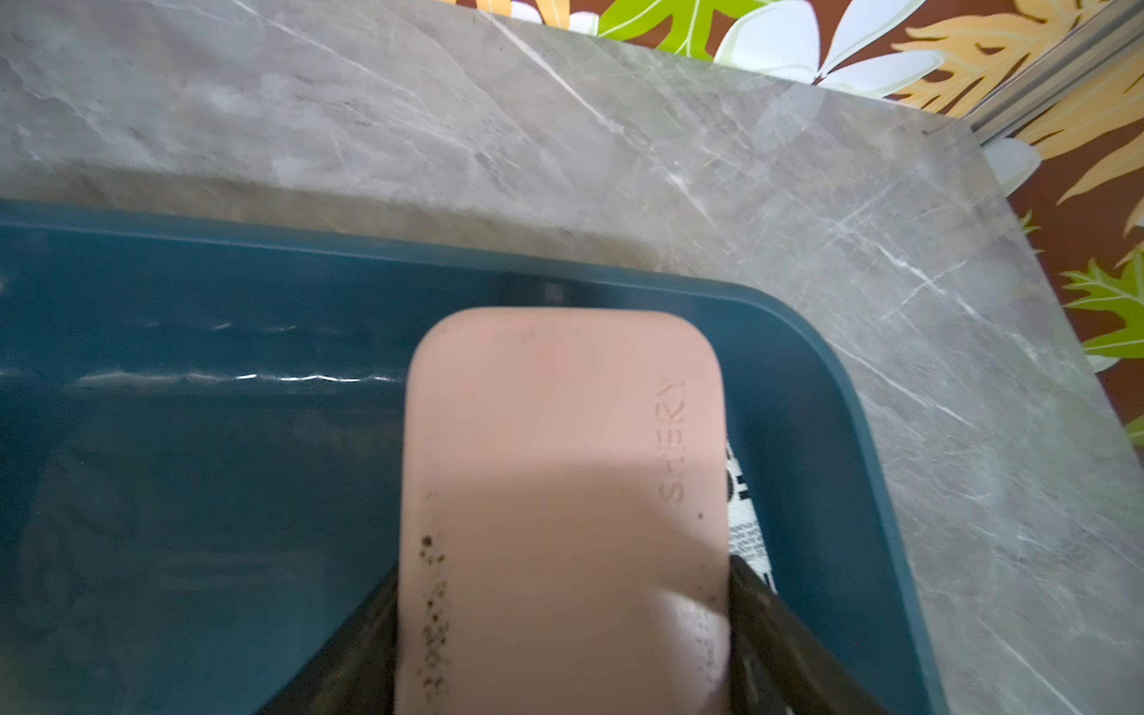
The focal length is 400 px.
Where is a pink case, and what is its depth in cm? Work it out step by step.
Position in the image: (562, 597)
Edges: (402, 511), (725, 511)
Apparent size = 725 − 402 = 323 px
Actual size ≈ 6.4 cm
Distance from the camera = focal length × actual size ÷ apparent size = 400 × 6.4 ÷ 323 = 7.9 cm
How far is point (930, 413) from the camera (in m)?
0.268
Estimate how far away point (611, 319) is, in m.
0.086
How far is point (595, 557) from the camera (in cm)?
7.7
